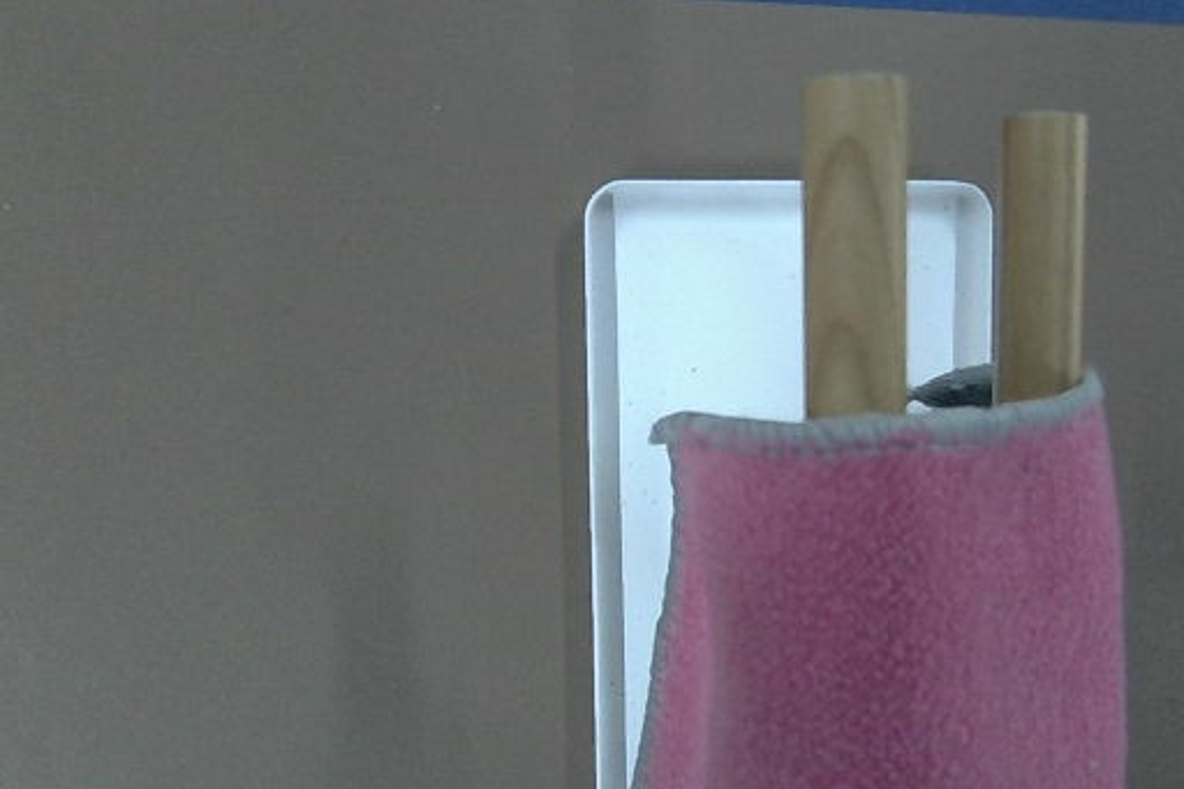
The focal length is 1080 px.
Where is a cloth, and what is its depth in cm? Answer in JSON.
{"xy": [882, 755], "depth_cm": 15.5}
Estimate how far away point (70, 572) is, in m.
0.264
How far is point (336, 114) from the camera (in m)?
0.264
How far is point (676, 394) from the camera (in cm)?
28.1
